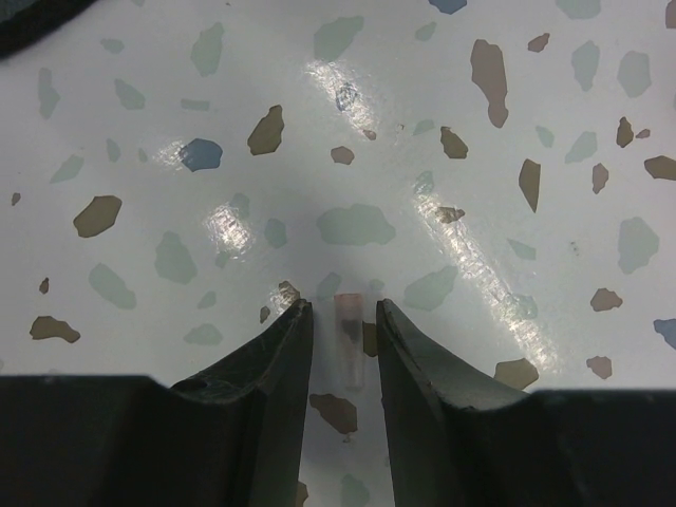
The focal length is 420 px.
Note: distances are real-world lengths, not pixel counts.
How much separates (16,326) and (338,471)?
13.5 centimetres

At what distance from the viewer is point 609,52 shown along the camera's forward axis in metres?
0.145

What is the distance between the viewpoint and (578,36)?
0.476 feet

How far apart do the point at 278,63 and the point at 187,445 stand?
139 mm

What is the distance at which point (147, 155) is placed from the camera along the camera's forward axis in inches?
6.01

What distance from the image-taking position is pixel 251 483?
0.066m

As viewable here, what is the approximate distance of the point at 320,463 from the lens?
15.6 cm

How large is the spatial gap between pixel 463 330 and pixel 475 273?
21 millimetres

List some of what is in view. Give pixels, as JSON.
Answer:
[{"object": "small clear pen cap", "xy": [349, 338]}]

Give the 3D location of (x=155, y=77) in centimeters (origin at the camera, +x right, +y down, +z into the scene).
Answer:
(-7.0, -6.7, 15.1)

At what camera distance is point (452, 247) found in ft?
0.494

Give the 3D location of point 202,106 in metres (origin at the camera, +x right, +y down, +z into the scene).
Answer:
(-0.053, -0.056, 0.151)

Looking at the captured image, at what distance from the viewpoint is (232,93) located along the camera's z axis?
150mm

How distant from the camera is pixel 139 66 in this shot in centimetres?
15.1

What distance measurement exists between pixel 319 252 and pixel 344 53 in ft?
0.237
